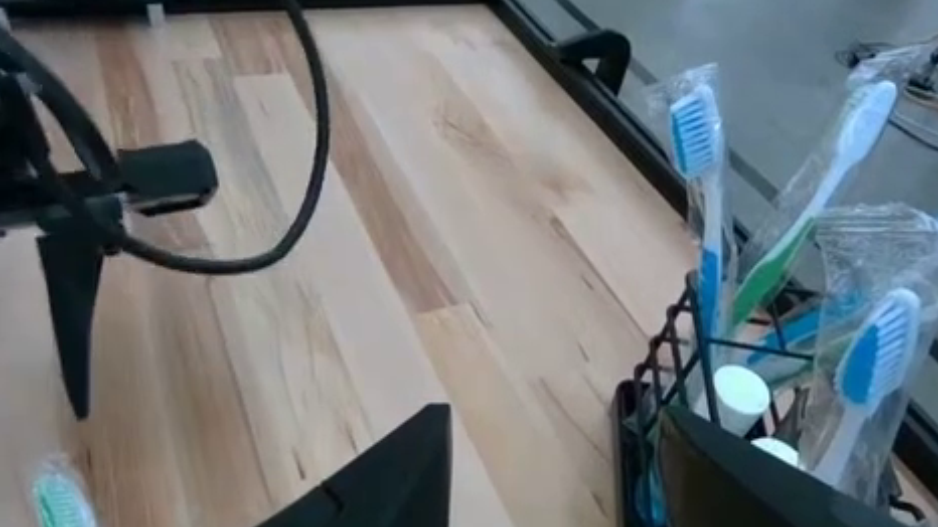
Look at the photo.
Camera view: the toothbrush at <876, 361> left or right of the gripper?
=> The answer is right.
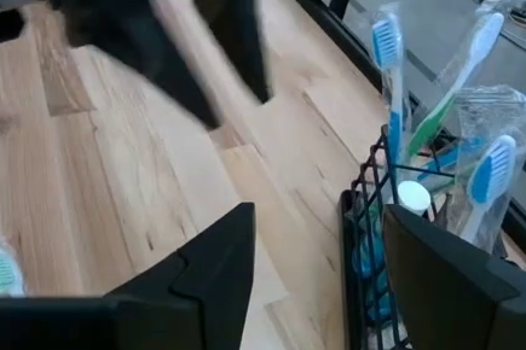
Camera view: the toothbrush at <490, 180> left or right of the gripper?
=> The answer is right.
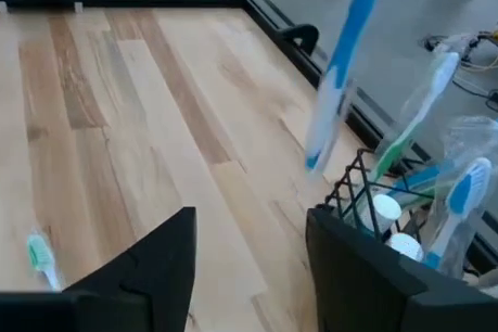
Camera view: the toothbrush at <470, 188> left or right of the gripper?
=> The answer is right.
